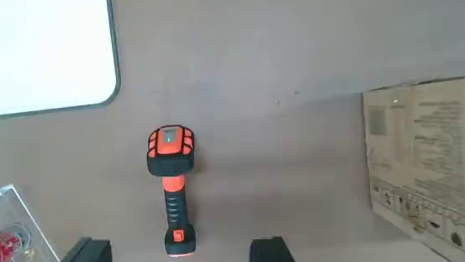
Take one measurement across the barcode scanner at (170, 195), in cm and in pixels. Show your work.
True size ≈ 19.9 cm
Endpoints: (169, 126), (172, 255)
Apparent size = sqrt((172 - 169)^2 + (255 - 126)^2) = 129 px
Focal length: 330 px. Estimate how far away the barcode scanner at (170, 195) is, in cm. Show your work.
Distance from the camera = focal length * true size / apparent size = 330 * 19.9 / 129 = 50.9 cm
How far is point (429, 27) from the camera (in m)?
0.51
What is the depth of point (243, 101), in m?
0.54
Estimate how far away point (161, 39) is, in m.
0.53
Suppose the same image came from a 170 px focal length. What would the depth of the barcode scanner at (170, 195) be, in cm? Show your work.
Distance from the camera = focal length * true size / apparent size = 170 * 19.9 / 129 = 26.2 cm
